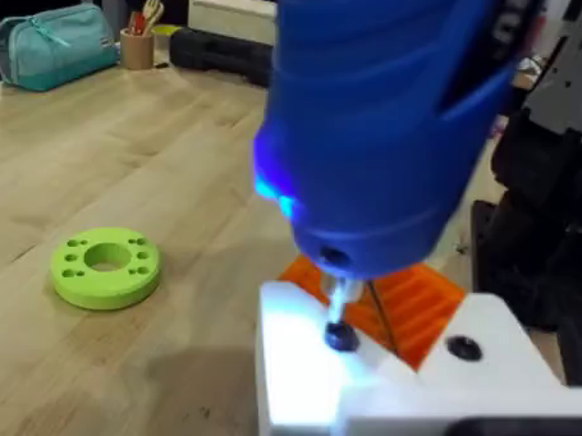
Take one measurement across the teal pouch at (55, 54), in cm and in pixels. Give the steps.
Physical span ≈ 11.7 cm
Edges: (47, 11), (61, 83)
Apparent span = √((61 − 47)² + (83 − 11)²) = 73 px
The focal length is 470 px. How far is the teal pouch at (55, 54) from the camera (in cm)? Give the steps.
Distance from the camera = focal length × physical span ÷ apparent span = 470 × 11.7 ÷ 73 = 75.3 cm
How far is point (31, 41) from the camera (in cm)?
69.6
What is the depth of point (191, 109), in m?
0.725
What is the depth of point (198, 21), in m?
0.898
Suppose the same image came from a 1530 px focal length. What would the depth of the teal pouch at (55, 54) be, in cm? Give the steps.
Distance from the camera = focal length × physical span ÷ apparent span = 1530 × 11.7 ÷ 73 = 245.2 cm
